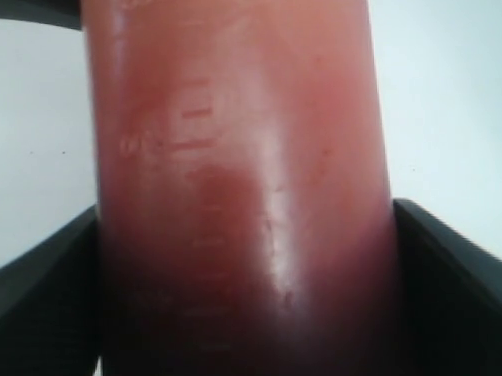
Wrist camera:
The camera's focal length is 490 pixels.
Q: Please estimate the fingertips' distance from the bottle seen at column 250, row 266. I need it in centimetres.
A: ~3.7 centimetres
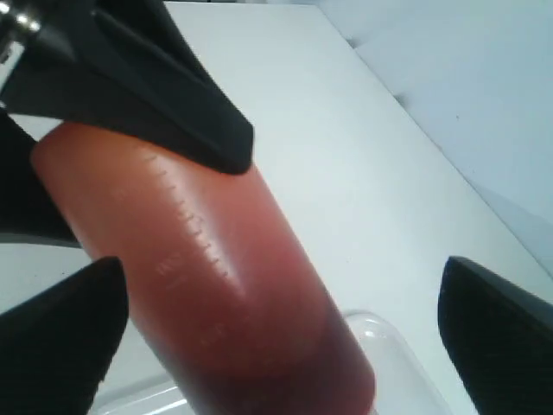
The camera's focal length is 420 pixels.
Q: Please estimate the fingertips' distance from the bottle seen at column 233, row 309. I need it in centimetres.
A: ~1.7 centimetres
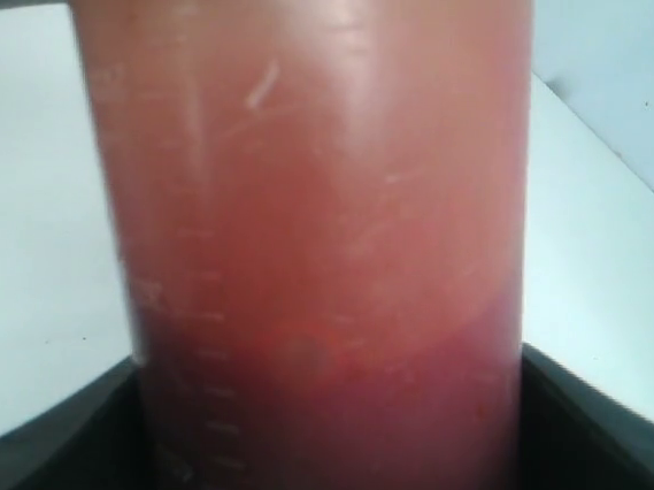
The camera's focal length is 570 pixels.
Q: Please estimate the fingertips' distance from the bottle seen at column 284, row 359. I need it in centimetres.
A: ~4.9 centimetres
